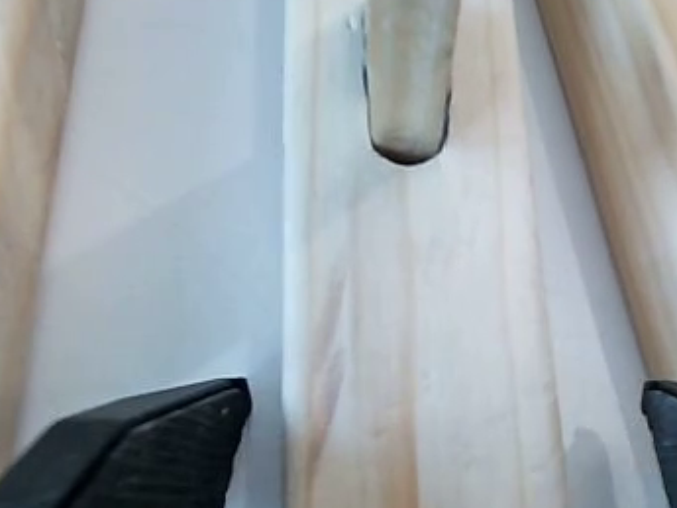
deeper of the surface at <18, 289> and the surface at <676, 467> = The surface at <18, 289>.
measured depth of the surface at <303, 175> = 10.1 cm.
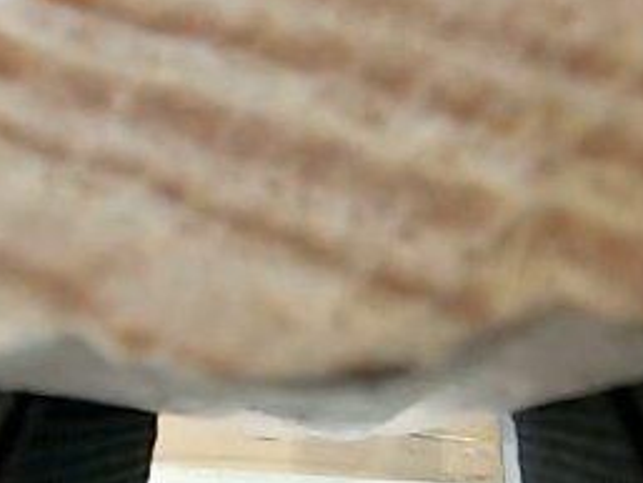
measured depth of the surface at <374, 58> = 6.1 cm.
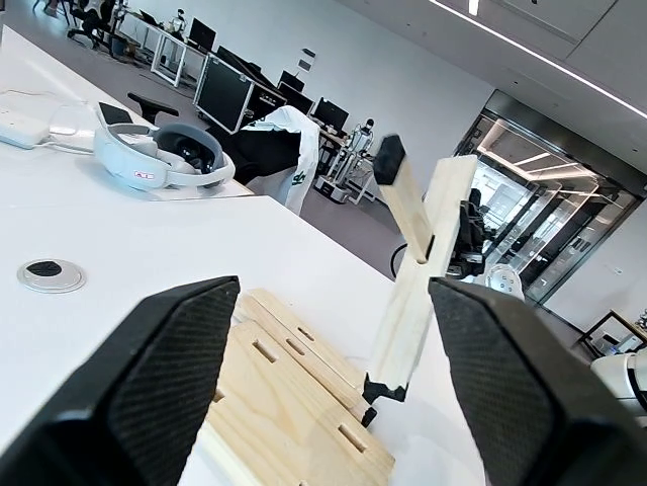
measured depth of the surface at <6, 137> = 48.9 cm.
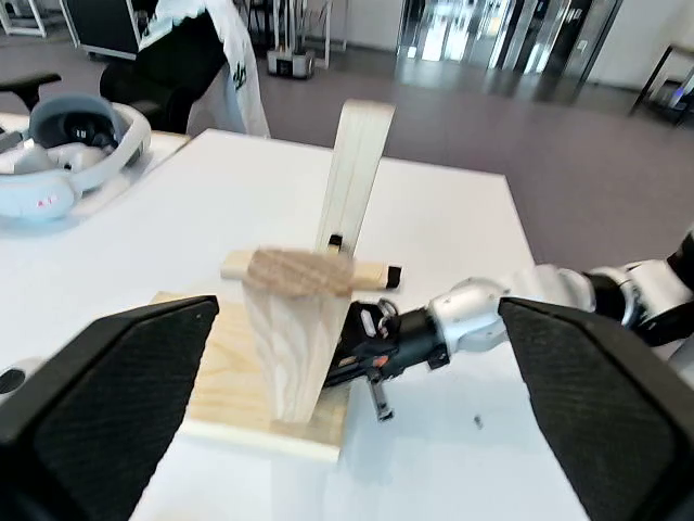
measured depth of the surface at <580, 416> = 6.4 cm.
